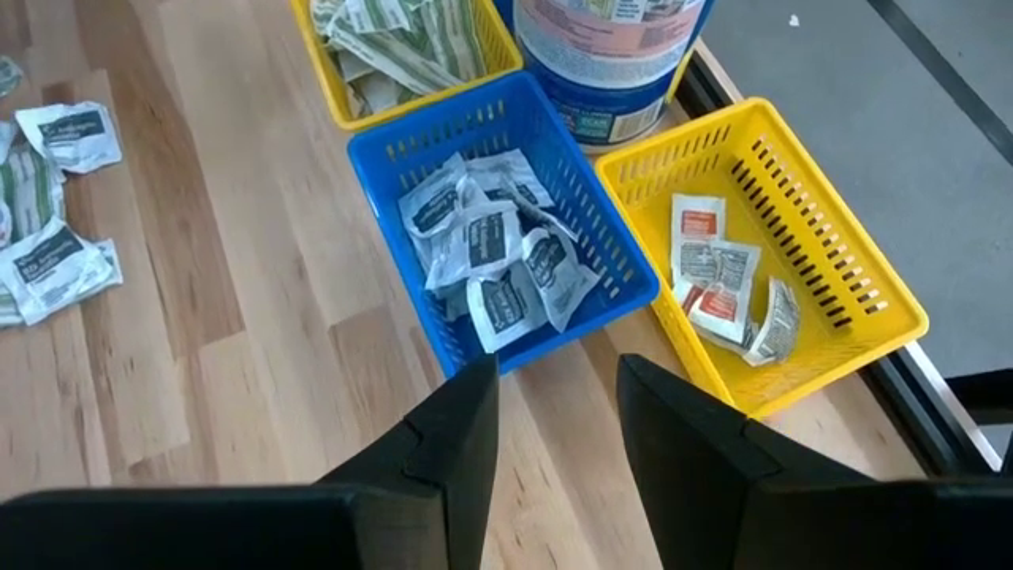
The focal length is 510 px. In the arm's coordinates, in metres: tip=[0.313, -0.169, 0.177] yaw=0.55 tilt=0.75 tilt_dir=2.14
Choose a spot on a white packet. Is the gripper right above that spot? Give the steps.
White packet: at (504, 303)
Going straight down, the gripper lands at: (540, 445)
Error right in the picture ≈ -0.020 m
Error up in the picture ≈ 0.070 m
Picture right, in the arm's axes = (cos(yaw), sin(yaw)) = (cos(0.55), sin(0.55)) = (0.853, 0.523)
Picture up, in the arm's axes = (-sin(yaw), cos(yaw)) = (-0.523, 0.853)
Move = error right × picture right + error up × picture up = -0.020 × (0.853, 0.523) + 0.070 × (-0.523, 0.853) = (-0.054, 0.049) m
Target = tip + move = (0.313, -0.169) + (-0.054, 0.049) = (0.259, -0.120) m
Length of the move = √((-0.054)² + 0.049²) = 0.073 m
Lined up (within 0.02 m)? 0.073 ≥ 0.02, so no
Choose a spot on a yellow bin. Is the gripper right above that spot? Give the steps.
Yellow bin: at (733, 155)
Going straight down, the gripper lands at: (540, 445)
Error right in the picture ≈ 0.122 m
Error up in the picture ≈ 0.173 m
Picture right, in the arm's axes = (cos(yaw), sin(yaw)) = (cos(0.55), sin(0.55)) = (0.853, 0.523)
Picture up, in the arm's axes = (-sin(yaw), cos(yaw)) = (-0.523, 0.853)
Move = error right × picture right + error up × picture up = 0.122 × (0.853, 0.523) + 0.173 × (-0.523, 0.853) = (0.014, 0.211) m
Target = tip + move = (0.313, -0.169) + (0.014, 0.211) = (0.327, 0.042) m
Length of the move = √(0.014² + 0.211²) = 0.211 m
Lined up (within 0.02 m)? 0.211 ≥ 0.02, so no
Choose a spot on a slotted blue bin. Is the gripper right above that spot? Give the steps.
Slotted blue bin: at (497, 117)
Going straight down, the gripper lands at: (540, 445)
Error right in the picture ≈ -0.026 m
Error up in the picture ≈ 0.187 m
Picture right, in the arm's axes = (cos(yaw), sin(yaw)) = (cos(0.55), sin(0.55)) = (0.853, 0.523)
Picture up, in the arm's axes = (-sin(yaw), cos(yaw)) = (-0.523, 0.853)
Move = error right × picture right + error up × picture up = -0.026 × (0.853, 0.523) + 0.187 × (-0.523, 0.853) = (-0.120, 0.146) m
Target = tip + move = (0.313, -0.169) + (-0.120, 0.146) = (0.193, -0.023) m
Length of the move = √((-0.120)² + 0.146²) = 0.189 m
Lined up (within 0.02 m)? 0.189 ≥ 0.02, so no
